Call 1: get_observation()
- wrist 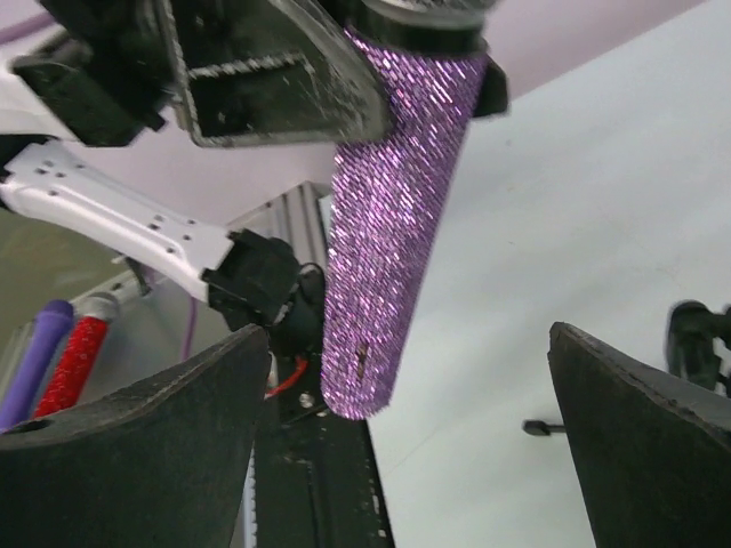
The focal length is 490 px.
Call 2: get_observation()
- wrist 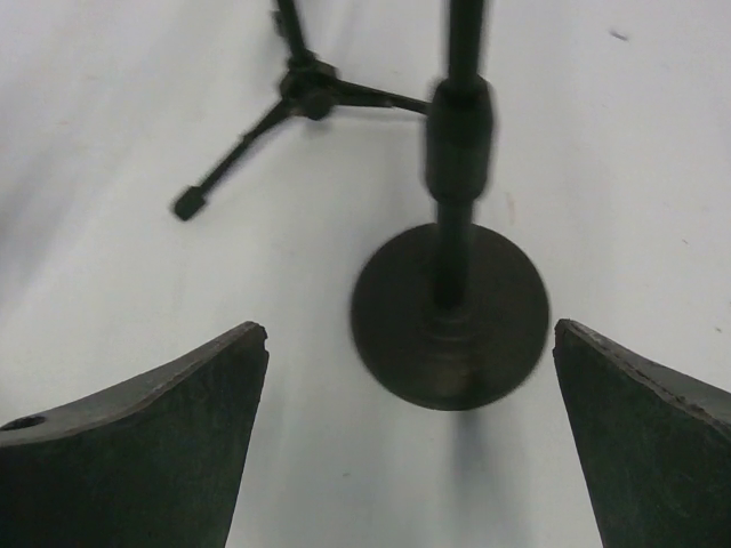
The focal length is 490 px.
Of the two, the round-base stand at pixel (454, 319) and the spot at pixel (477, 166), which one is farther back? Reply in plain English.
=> Of the round-base stand at pixel (454, 319) and the spot at pixel (477, 166), the one sitting further away is the round-base stand at pixel (454, 319).
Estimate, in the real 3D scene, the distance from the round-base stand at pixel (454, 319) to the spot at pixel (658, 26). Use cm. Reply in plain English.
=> Measured in 3D, the distance from the round-base stand at pixel (454, 319) to the spot at pixel (658, 26) is 32.7 centimeters.
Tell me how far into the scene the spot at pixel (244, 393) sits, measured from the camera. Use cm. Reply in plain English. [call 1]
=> In camera coordinates, the spot at pixel (244, 393) has a depth of 12.7 centimeters.
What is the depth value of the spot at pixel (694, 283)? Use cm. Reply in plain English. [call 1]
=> By my estimate, the spot at pixel (694, 283) is 40.1 centimeters from the camera.
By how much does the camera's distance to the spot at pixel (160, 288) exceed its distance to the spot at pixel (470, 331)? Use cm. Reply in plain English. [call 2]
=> Measured from the camera, the spot at pixel (160, 288) sits behind the spot at pixel (470, 331) by 5.4 centimeters.
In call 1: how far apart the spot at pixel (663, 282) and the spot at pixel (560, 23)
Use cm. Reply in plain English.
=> Between the spot at pixel (663, 282) and the spot at pixel (560, 23), the distance is 46.4 centimeters.
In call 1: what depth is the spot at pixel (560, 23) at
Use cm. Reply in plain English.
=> The spot at pixel (560, 23) is at a depth of 69.0 centimeters.
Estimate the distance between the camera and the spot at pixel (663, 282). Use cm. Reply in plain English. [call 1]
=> By my estimate, the spot at pixel (663, 282) is 41.6 centimeters from the camera.
